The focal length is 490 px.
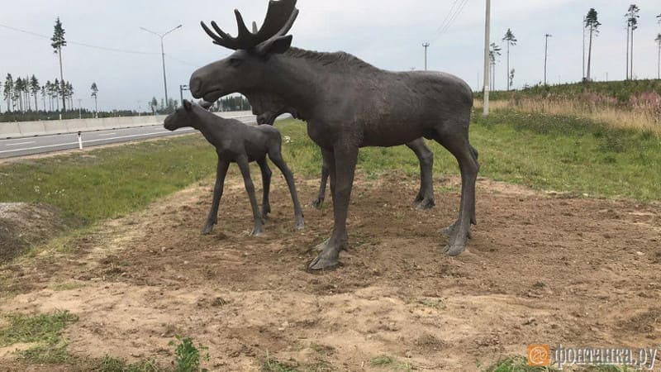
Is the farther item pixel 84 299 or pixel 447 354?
pixel 84 299

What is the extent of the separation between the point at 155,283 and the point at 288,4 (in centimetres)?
280

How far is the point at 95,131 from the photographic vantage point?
85.4 feet

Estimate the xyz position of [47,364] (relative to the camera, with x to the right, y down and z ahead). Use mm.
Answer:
(-1718, 1086, 2971)

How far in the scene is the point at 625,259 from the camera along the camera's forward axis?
15.4 ft

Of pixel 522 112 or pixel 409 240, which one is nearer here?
pixel 409 240

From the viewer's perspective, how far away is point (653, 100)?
1733 centimetres

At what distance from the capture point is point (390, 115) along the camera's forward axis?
480 cm

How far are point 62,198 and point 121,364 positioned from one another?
5905 mm

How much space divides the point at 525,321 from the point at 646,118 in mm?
13884

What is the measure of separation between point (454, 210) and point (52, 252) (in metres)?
5.17

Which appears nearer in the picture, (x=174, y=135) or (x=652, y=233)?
(x=652, y=233)

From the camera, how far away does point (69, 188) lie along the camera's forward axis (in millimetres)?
8883

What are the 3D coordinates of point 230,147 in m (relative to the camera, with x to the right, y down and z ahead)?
(-1.22, -0.47, 6.00)

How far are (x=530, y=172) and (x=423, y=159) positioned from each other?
3749 millimetres

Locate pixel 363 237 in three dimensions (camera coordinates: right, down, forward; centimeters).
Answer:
(38, 59, 560)

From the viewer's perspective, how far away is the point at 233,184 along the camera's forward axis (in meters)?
10.3

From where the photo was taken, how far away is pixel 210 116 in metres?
6.06

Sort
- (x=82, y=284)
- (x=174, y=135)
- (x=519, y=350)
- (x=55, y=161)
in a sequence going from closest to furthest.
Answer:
1. (x=519, y=350)
2. (x=82, y=284)
3. (x=55, y=161)
4. (x=174, y=135)

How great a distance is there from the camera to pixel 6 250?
5.48 metres

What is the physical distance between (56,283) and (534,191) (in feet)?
23.6

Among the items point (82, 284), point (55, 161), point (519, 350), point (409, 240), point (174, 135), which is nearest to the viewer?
point (519, 350)

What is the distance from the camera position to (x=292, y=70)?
4.65 metres
